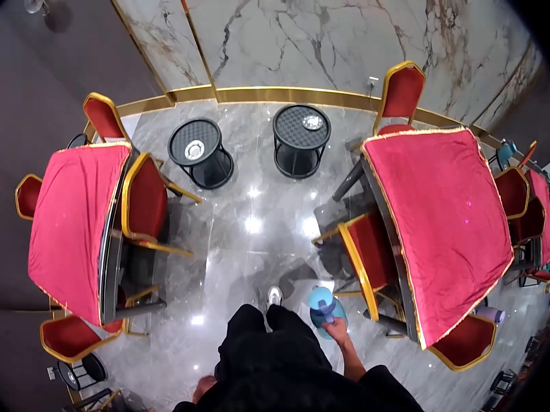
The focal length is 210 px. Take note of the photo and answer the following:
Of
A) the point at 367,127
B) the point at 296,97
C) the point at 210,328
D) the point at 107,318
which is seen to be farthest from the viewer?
the point at 296,97

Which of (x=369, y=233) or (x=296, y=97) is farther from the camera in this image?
(x=296, y=97)

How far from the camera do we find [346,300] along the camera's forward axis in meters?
1.323

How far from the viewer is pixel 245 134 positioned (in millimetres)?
1678

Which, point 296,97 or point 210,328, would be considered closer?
point 210,328

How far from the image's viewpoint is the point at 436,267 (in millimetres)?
677

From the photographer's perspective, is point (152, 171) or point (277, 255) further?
point (277, 255)

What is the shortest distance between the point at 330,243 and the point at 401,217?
757mm

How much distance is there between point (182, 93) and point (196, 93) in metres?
0.149

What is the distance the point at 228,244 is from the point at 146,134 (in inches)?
53.06

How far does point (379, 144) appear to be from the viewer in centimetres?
84.3

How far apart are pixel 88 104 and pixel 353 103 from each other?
2138mm

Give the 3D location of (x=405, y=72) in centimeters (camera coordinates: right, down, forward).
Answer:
(76.6, -74.3, 85.4)

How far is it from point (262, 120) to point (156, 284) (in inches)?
62.55

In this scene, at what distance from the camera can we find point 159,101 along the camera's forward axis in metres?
1.771

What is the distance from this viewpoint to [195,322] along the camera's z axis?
1.235 metres

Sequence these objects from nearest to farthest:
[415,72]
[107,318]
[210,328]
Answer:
[107,318] → [415,72] → [210,328]

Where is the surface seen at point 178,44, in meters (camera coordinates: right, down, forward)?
(-0.681, -1.213, 1.109)

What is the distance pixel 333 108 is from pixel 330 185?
2.344 ft

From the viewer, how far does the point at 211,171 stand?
1.567 metres

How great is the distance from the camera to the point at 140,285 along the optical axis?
4.154 ft

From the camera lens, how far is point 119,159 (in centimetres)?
81.7

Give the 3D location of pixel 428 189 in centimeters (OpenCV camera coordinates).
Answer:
(68.0, -7.0, 75.0)
